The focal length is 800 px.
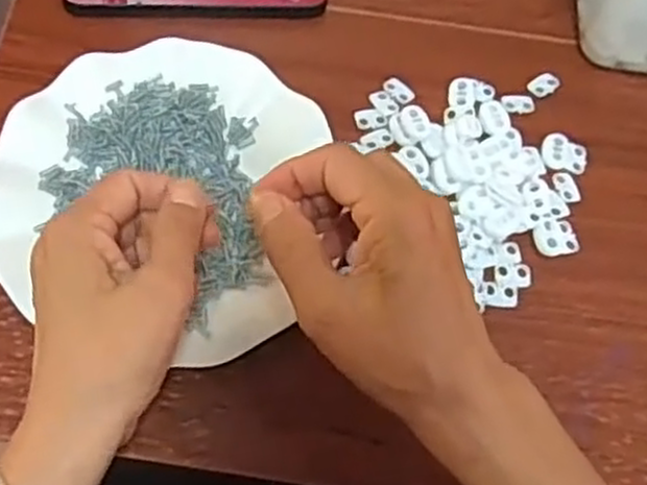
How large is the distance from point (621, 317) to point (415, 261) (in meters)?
0.184

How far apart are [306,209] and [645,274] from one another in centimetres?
20.9

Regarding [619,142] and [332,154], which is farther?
[619,142]

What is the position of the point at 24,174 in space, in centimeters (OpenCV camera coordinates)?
(-15.8, -3.5, 40.6)

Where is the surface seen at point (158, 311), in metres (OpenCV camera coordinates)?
(-0.063, 0.026, 0.303)

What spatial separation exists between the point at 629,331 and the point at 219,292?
0.701ft

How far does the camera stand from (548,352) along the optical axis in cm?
42.6

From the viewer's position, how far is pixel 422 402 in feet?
1.014

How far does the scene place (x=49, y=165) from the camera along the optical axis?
413 mm

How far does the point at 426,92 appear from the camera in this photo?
479mm

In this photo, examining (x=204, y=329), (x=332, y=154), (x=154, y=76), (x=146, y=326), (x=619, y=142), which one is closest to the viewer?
(x=146, y=326)

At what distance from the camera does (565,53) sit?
20.08 inches

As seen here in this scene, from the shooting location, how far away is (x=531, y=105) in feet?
1.590

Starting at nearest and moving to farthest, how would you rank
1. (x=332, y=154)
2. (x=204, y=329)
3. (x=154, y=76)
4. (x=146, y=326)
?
1. (x=146, y=326)
2. (x=332, y=154)
3. (x=204, y=329)
4. (x=154, y=76)

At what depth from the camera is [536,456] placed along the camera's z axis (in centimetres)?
31.0

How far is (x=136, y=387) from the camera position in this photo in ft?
0.972

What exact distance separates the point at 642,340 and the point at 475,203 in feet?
0.354

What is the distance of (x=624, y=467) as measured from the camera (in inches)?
16.13

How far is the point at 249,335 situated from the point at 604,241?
20.5 centimetres

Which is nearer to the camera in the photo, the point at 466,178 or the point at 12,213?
the point at 12,213

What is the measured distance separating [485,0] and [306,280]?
28.6cm

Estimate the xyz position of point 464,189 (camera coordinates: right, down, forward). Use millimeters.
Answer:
(76, -29, 446)

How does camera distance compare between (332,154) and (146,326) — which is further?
(332,154)
